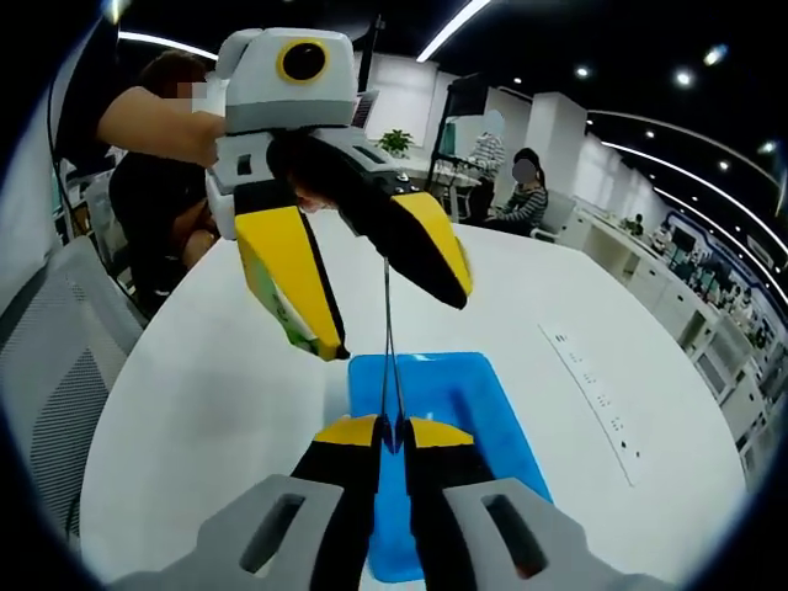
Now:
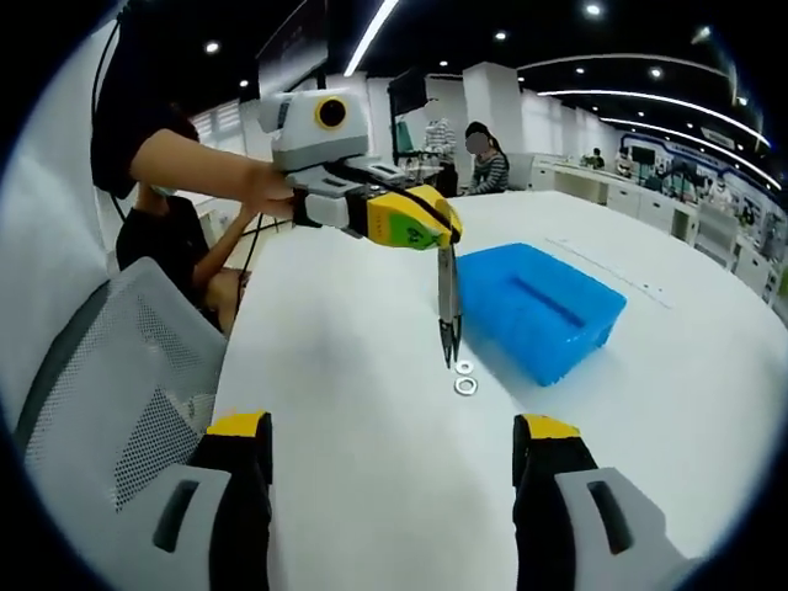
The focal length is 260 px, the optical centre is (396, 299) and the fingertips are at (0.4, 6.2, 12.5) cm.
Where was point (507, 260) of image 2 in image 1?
[453, 370]
